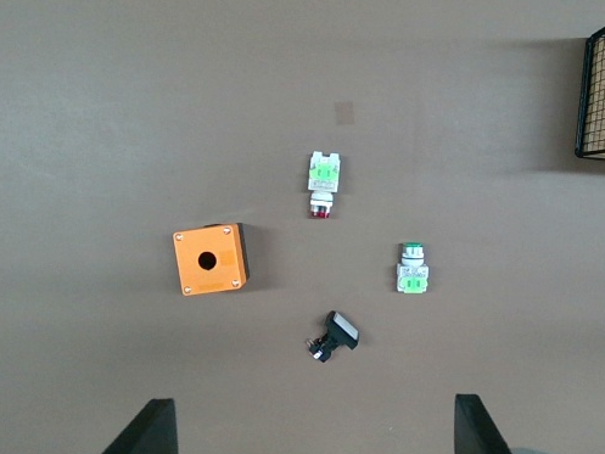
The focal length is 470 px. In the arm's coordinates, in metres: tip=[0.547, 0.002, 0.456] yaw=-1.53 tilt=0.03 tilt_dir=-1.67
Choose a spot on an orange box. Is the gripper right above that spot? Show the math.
Orange box: at (211, 253)
Spot straight below the gripper: (331, 244)
Error right in the picture: about -0.143 m
Error up in the picture: about -0.001 m
Picture right, in the arm's axes = (cos(yaw), sin(yaw)) = (cos(-1.53), sin(-1.53)) = (0.041, -0.999)
Picture up, in the arm's axes = (-sin(yaw), cos(yaw)) = (0.999, 0.041)
Move = error right * picture right + error up * picture up = -0.143 * (0.041, -0.999) + (-0.001) * (0.999, 0.041) = (-0.007, 0.143) m
Target = tip + move = (0.547, 0.002) + (-0.007, 0.143) = (0.540, 0.145) m
Length of the move = sqrt((-0.007)^2 + 0.143^2) = 0.143 m
Lined up (within 0.02 m)? 0.143 >= 0.02, so no
